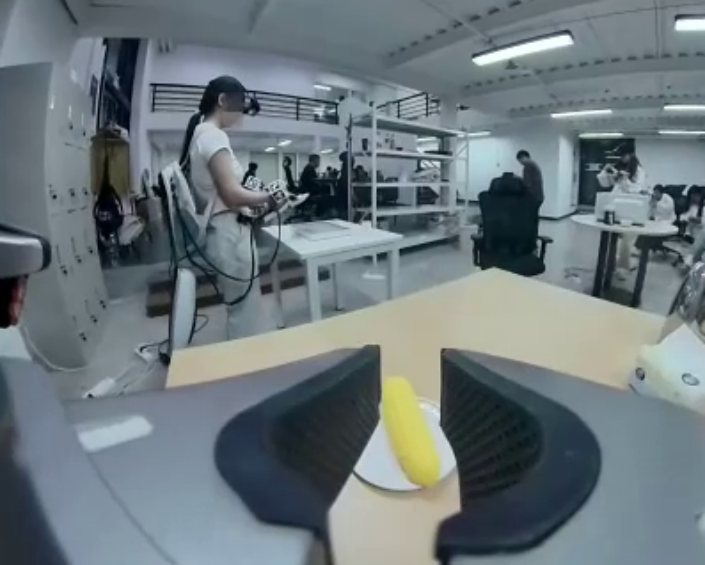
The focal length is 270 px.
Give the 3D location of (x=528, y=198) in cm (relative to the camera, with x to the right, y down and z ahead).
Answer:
(149.9, -67.9, 188.5)

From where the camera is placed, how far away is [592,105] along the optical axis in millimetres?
2842

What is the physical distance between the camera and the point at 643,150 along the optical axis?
8.732ft

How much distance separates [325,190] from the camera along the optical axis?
13.577 feet

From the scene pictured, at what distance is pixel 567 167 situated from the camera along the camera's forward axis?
3.827 m

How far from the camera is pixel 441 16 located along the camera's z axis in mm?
1764

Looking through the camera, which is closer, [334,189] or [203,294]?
[203,294]

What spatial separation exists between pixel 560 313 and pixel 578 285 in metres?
2.380

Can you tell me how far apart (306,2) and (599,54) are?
361.5cm

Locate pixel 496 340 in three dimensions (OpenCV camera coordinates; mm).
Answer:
(299, 136, 528)

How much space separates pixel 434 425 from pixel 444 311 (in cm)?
35.4

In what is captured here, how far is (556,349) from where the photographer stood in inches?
17.88

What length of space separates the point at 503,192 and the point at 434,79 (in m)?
2.917

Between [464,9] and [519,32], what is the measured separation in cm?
76.6

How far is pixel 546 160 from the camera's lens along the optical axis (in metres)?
3.954

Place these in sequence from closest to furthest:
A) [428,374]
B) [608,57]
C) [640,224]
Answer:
[428,374], [640,224], [608,57]

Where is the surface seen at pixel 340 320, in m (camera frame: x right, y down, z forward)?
(-0.031, 0.092, 0.667)

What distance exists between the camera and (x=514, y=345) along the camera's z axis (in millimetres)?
499

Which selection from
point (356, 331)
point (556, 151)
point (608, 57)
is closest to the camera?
point (356, 331)

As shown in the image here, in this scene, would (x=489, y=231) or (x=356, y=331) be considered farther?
(x=489, y=231)

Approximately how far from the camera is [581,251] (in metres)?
2.968

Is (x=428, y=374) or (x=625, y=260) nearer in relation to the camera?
(x=428, y=374)

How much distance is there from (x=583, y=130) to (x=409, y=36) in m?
4.061
